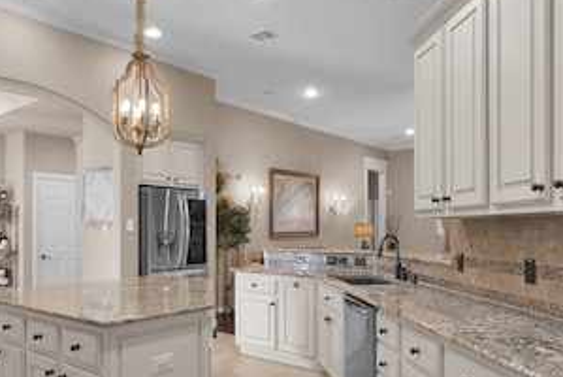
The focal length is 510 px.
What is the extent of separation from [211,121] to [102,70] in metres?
1.52

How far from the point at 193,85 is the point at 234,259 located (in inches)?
97.3

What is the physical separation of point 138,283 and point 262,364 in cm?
169

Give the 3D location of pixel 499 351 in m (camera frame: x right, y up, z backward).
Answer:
(0.69, -0.52, -1.62)

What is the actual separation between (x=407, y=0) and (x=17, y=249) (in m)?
6.12

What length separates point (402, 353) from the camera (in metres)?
2.39

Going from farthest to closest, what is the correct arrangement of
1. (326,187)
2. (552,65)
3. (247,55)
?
(326,187) → (247,55) → (552,65)

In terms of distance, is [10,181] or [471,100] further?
[10,181]

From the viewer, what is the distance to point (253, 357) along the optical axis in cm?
480

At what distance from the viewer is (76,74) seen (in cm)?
462

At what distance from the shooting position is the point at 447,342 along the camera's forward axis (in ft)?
6.28

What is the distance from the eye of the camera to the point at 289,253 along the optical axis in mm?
5425

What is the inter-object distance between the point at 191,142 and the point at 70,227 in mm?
3108

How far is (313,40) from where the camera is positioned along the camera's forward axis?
16.8ft

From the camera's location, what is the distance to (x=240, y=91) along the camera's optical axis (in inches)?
271

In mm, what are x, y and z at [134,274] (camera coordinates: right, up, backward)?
(-1509, -885, -5078)

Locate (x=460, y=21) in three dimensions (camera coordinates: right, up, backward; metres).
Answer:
(0.86, 0.79, -2.55)

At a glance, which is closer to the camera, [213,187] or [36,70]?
[36,70]

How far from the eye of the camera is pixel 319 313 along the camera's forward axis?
4.28m

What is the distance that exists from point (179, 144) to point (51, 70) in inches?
62.7

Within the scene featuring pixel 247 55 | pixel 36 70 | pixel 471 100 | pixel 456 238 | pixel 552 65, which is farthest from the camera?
pixel 247 55

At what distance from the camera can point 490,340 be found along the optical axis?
5.80 ft

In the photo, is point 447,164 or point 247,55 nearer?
point 447,164
